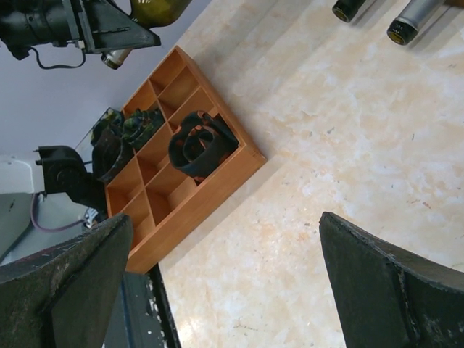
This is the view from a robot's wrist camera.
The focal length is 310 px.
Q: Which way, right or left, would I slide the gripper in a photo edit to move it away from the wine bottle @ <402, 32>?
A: left
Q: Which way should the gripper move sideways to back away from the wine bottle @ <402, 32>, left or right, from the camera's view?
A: left
